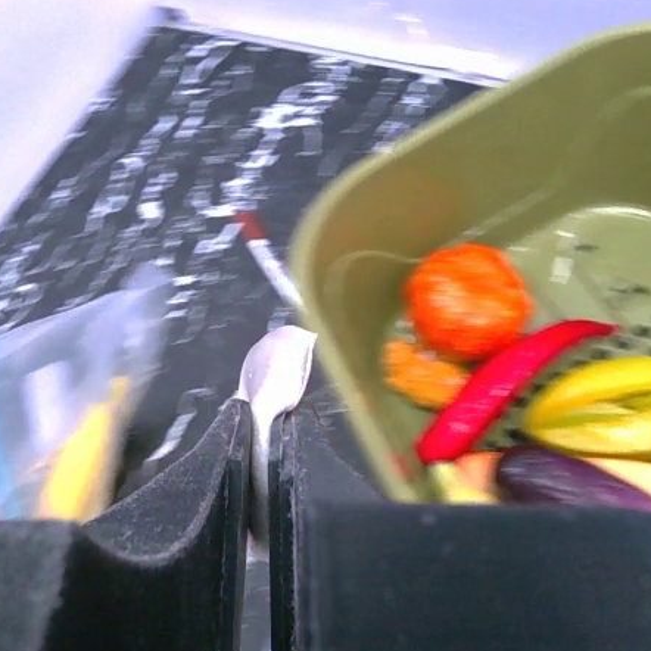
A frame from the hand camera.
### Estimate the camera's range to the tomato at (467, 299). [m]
0.397 m

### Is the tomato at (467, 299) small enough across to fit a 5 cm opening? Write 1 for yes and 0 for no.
0

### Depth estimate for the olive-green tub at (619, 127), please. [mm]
398 mm

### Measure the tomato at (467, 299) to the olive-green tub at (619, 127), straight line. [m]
0.145 m

